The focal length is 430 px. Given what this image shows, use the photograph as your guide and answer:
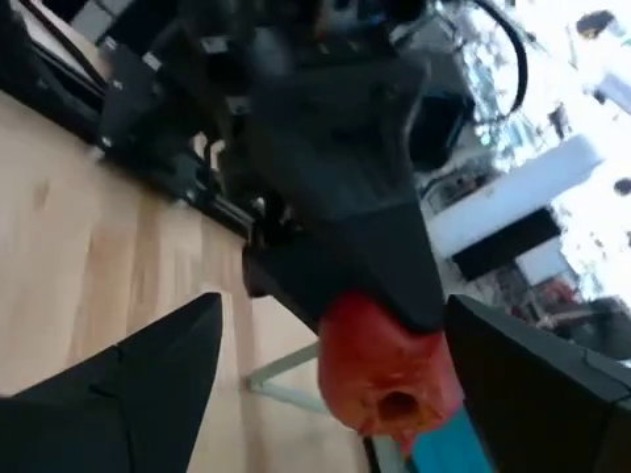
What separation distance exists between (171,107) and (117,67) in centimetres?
12.8

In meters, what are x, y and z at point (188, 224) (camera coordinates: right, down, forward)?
(-0.148, -0.015, 0.491)

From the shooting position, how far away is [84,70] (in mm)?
460

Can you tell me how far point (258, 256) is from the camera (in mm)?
175

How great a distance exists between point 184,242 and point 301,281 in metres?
0.335

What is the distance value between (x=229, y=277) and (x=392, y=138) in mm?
406

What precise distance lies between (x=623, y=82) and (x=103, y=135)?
442.8 centimetres

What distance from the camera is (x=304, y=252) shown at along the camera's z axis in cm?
17.2

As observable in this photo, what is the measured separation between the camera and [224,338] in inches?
17.38

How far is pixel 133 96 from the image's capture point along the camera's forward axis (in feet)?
1.558

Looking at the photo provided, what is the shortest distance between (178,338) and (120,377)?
1.6 centimetres

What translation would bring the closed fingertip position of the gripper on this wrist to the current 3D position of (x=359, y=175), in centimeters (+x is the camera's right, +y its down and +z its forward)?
(0.7, -3.6, 0.7)

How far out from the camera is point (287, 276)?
0.548 feet

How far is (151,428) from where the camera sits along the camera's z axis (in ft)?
0.218

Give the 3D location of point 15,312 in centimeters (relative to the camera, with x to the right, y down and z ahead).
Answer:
(-20.3, 5.1, 27.6)

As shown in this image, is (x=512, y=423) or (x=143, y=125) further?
(x=143, y=125)

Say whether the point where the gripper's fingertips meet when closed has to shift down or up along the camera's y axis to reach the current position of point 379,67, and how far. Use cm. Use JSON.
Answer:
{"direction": "up", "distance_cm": 7.0}

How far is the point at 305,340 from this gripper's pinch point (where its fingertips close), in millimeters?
479

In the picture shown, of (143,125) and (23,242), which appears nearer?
(23,242)

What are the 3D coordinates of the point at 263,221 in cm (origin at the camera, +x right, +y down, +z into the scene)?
(-2.3, -0.7, 18.6)

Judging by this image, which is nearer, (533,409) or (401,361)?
(533,409)

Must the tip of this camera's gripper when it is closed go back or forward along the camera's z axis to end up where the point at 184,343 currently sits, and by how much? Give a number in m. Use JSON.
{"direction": "back", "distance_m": 0.031}

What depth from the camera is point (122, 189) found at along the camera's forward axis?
42.9 cm

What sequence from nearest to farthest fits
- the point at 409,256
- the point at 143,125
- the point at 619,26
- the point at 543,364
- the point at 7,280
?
the point at 543,364
the point at 409,256
the point at 7,280
the point at 143,125
the point at 619,26

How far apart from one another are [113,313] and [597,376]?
13.76 inches

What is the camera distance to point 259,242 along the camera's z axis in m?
0.182

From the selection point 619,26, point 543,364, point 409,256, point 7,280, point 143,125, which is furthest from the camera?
point 619,26
